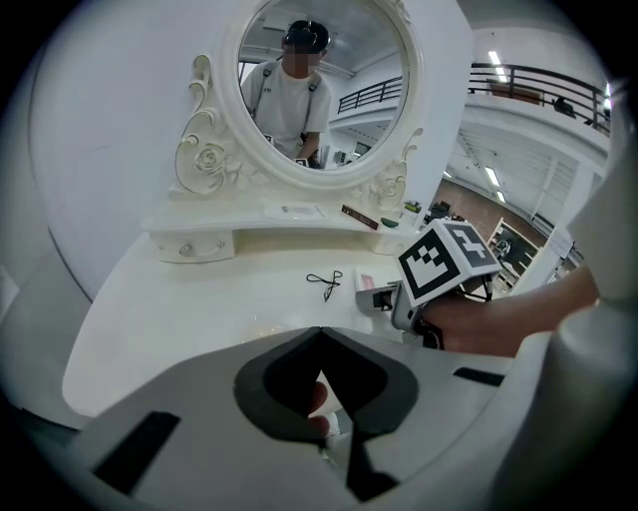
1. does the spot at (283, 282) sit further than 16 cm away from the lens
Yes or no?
yes
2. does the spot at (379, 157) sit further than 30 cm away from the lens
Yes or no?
yes
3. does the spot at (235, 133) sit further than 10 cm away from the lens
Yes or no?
yes
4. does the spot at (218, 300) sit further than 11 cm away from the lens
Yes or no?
yes
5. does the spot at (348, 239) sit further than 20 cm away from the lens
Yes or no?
yes
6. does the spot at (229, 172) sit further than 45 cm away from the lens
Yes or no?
no
